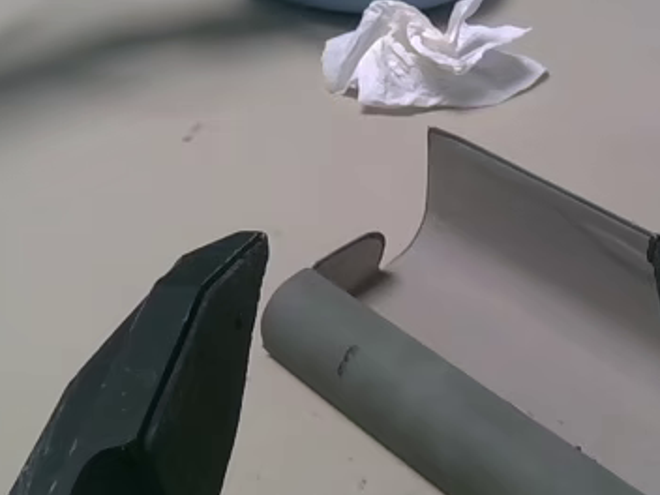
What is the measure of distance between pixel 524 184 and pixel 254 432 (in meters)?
0.12

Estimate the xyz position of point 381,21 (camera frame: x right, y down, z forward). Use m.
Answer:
(0.026, -0.114, 0.365)

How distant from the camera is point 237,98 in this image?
369 millimetres

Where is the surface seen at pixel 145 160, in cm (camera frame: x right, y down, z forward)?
(-7.9, -3.8, 32.5)

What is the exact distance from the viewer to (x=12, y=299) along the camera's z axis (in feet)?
0.85

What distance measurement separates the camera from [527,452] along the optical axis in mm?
190

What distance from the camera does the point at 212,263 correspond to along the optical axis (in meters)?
0.11

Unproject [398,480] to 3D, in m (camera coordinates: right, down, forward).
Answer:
(0.020, 0.066, 0.214)

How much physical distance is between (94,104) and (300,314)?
0.19 meters

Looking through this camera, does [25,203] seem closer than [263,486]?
No

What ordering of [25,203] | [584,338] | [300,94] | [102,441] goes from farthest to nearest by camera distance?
[300,94] > [25,203] > [584,338] > [102,441]

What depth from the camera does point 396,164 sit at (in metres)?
0.33

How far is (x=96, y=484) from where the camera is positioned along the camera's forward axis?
0.257ft

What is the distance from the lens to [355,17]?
1.480 ft

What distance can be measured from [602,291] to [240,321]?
0.550 feet

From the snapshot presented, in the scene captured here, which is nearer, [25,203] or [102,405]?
[102,405]

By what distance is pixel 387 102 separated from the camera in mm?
365

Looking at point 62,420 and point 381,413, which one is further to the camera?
point 381,413

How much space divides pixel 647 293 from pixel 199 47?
27.8 centimetres

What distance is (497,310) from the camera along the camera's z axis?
0.26 m

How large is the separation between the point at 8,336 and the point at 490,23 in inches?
13.38

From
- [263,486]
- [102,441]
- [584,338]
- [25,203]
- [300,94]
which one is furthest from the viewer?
[300,94]

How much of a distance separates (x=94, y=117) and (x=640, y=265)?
24.8 cm
